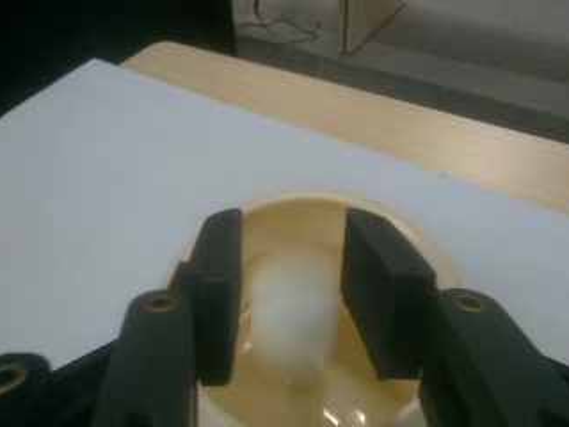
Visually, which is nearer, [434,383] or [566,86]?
[434,383]

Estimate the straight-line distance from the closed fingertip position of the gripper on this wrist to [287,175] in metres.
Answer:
0.182

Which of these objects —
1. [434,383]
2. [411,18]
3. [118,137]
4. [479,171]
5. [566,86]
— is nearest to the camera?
[434,383]

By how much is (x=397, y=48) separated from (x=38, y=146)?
5.539ft

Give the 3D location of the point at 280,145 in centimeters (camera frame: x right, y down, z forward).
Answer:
(-0.4, -5.5, 31.4)

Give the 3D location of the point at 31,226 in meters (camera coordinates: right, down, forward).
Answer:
(-0.189, 0.010, 0.274)

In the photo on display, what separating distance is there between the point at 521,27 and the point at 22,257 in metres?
2.100

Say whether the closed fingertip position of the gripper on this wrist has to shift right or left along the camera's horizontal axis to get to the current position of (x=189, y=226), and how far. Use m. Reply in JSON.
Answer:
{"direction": "left", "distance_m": 0.068}

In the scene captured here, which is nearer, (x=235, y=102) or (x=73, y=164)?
(x=73, y=164)

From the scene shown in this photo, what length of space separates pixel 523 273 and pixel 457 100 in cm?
139.7

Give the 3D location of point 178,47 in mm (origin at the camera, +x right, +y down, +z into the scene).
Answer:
(-134, -211, 480)

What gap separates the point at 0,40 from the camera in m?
0.568

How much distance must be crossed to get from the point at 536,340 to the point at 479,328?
0.175 m

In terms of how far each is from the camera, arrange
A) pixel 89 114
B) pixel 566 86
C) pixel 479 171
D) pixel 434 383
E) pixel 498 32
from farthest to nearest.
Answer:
pixel 498 32
pixel 566 86
pixel 89 114
pixel 479 171
pixel 434 383

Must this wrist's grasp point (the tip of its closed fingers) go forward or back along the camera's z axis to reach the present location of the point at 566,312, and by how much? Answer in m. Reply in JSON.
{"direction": "forward", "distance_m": 0.099}

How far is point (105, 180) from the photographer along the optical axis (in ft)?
0.986

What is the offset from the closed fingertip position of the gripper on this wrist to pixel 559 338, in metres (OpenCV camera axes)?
(0.137, 0.057, 0.090)

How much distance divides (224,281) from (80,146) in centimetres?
31.7

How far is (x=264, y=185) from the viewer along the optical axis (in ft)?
0.938

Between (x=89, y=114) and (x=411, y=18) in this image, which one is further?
(x=411, y=18)

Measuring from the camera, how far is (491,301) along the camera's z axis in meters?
0.072

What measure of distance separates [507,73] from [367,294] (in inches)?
69.53

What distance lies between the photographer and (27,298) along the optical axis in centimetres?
23.5

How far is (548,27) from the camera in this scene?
1.728 m

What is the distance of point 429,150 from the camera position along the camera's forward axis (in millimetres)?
326

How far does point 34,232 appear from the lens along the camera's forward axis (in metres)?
0.270

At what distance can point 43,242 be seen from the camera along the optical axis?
26.4cm
